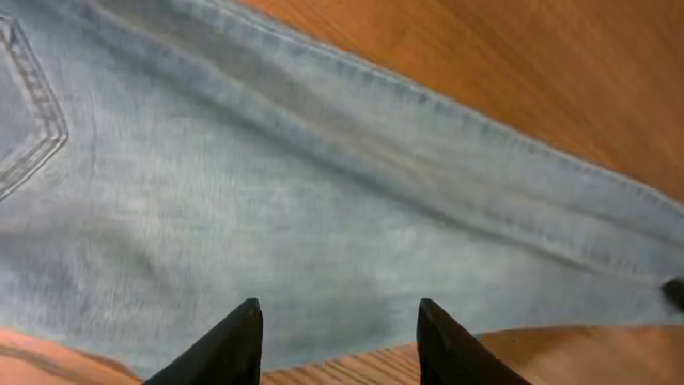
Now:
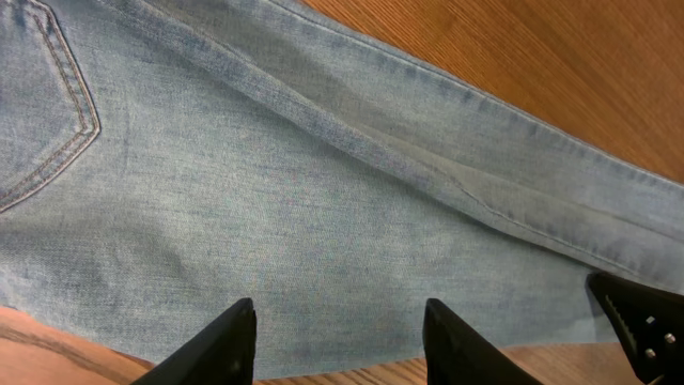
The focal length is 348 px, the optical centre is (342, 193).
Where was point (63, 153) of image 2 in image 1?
[29, 160]
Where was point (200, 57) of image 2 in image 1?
[164, 63]
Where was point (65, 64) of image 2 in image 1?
[30, 73]
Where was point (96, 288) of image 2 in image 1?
[65, 291]
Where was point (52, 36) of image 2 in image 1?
[16, 46]
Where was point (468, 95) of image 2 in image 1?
[423, 98]
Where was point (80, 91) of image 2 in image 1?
[45, 99]
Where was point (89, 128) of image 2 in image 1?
[55, 135]
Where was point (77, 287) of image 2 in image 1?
[45, 290]
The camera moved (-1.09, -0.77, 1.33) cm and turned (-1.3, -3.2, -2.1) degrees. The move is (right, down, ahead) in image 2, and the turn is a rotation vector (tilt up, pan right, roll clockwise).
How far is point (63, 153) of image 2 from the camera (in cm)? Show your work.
In image 1: (29, 160)
Lens distortion: small
Without the rotation = (29, 160) rotated by (1.3, 3.2, 2.1) degrees = (63, 143)
Shift in y = 143 - 153 = -10 px
Pixels from centre = 143 - 193 = -50 px
Depth = (focal length × move down - pixels from centre × move ahead) / shift = (348 × (-0.77) - (-50) × 1.33) / (-10) = (-267.96 - (-66.5)) / (-10) = -201.46 / (-10) = 20.1 cm
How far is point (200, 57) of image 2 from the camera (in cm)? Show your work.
In image 1: (164, 63)
Lens distortion: small
Without the rotation = (164, 63) rotated by (1.3, 3.2, 2.1) degrees = (191, 51)
Shift in x = 191 - 200 = -9 px, too small to triangulate
Estimated depth ≈ 20.9 cm
